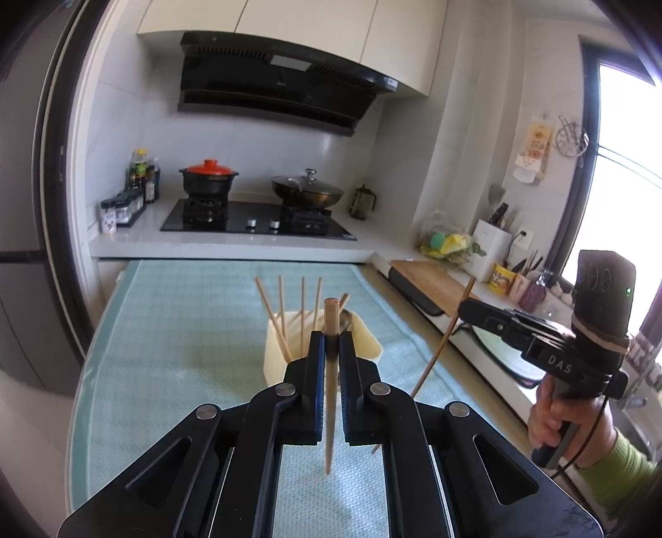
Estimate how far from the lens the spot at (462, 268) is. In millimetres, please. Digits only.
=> 1050
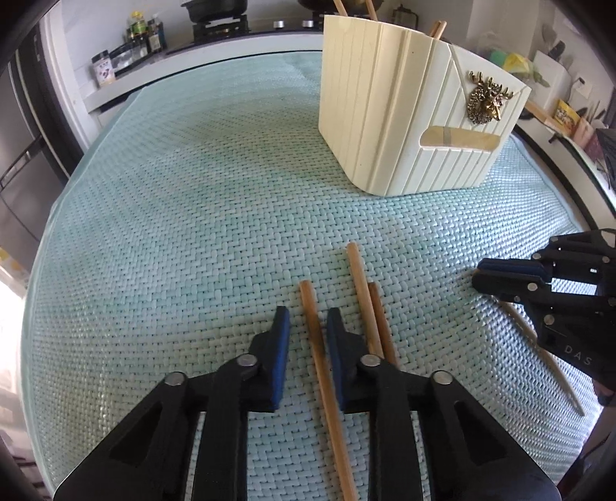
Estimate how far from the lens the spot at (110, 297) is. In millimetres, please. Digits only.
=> 127
